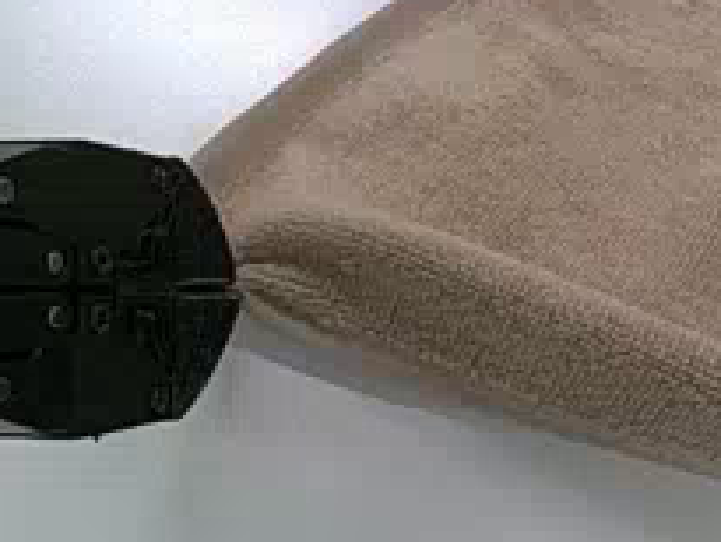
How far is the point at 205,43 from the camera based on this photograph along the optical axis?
0.264m

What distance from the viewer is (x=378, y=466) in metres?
0.206

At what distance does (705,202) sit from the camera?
23.8 centimetres

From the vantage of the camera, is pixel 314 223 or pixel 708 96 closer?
pixel 314 223

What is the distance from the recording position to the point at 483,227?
9.20 inches

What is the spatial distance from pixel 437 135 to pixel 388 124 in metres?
0.016

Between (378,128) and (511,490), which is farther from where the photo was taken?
(378,128)

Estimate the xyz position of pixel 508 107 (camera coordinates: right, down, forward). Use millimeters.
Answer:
(50, -55, 252)

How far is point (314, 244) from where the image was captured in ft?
0.687

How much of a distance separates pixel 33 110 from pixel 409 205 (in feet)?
0.386

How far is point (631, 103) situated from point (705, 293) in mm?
74

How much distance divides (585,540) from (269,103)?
16.1cm

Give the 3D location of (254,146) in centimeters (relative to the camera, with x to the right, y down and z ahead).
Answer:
(-3.1, -3.8, 24.3)

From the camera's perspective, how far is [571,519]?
19.8cm

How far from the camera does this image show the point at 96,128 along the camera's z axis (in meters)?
0.248

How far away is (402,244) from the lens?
0.200 m

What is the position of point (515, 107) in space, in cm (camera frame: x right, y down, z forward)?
(5.2, -5.5, 25.2)

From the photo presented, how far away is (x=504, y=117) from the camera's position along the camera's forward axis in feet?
0.818

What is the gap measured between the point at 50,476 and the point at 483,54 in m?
0.182

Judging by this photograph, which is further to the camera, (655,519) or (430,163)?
(430,163)

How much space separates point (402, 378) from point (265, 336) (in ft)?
0.136
